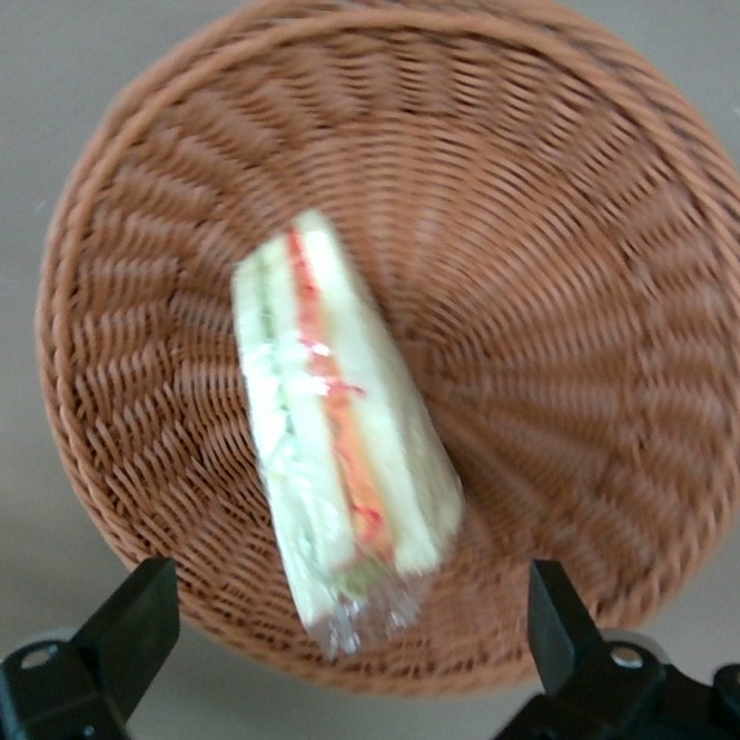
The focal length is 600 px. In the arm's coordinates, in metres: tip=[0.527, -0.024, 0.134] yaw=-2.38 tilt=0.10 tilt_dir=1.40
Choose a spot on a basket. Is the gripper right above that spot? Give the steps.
Basket: at (549, 227)
Going straight down, the gripper lands at: (364, 545)
Offset right in the picture ≈ 0.068 m
Offset up in the picture ≈ 0.093 m
Picture right, in the arm's axes = (cos(yaw), sin(yaw)) = (cos(-2.38), sin(-2.38)) = (-0.724, -0.690)
Picture up, in the arm's axes = (-sin(yaw), cos(yaw)) = (0.690, -0.724)
Move = offset right × picture right + offset up × picture up = 0.068 × (-0.724, -0.690) + 0.093 × (0.690, -0.724) = (0.015, -0.114) m
Target = tip + move = (0.527, -0.024) + (0.015, -0.114) = (0.542, -0.138) m
Distance to move = √(0.015² + (-0.114)²) = 0.115 m
Lined up (within 0.02 m)? 0.115 ≥ 0.02, so no
